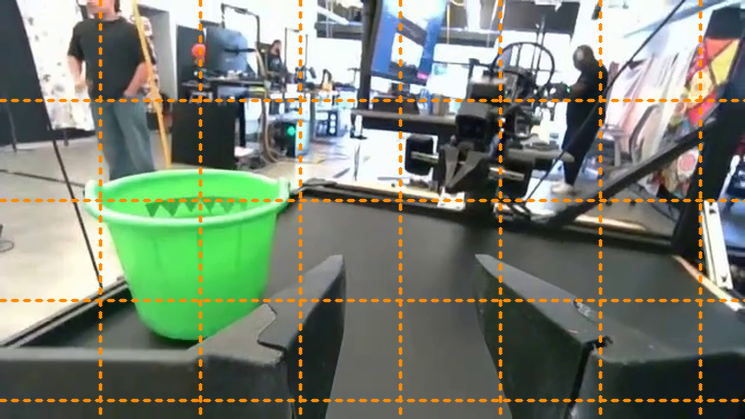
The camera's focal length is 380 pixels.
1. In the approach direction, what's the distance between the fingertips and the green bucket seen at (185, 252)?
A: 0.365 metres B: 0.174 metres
B
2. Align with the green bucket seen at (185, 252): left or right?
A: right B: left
B
